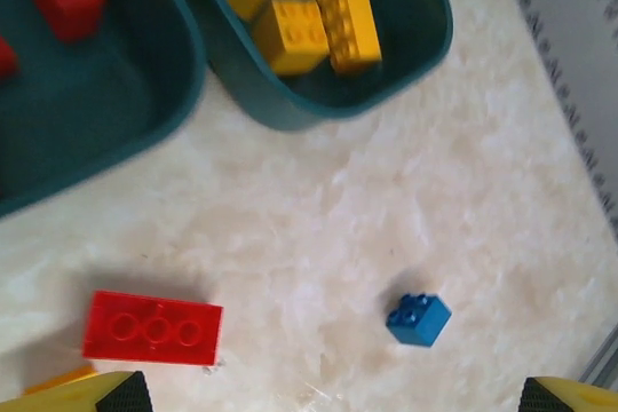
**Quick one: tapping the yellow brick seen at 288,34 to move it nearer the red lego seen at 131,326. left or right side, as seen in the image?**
right

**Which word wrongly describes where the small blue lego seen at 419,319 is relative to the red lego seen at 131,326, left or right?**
left

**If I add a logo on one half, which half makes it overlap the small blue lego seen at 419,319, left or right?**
right

